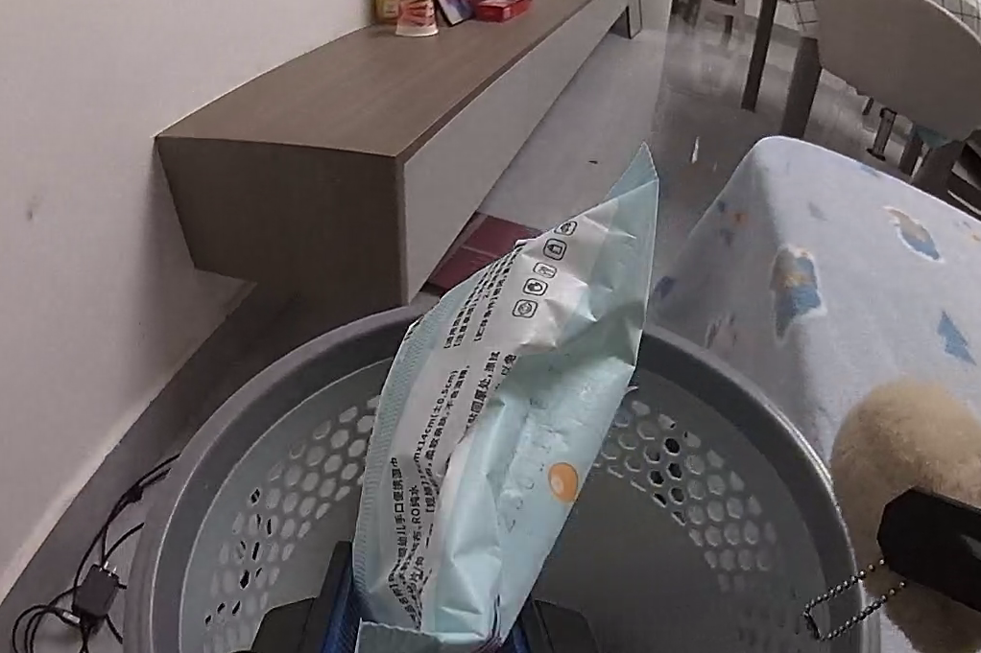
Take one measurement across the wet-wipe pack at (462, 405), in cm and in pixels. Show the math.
Actual span ≈ 4.0 cm
Endpoints: (388, 370), (590, 466)
Span in pixels = sqrt((590 - 388)^2 + (466 - 370)^2) = 224 px
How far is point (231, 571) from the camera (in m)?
0.227
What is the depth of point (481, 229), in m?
1.094
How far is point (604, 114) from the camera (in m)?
1.608
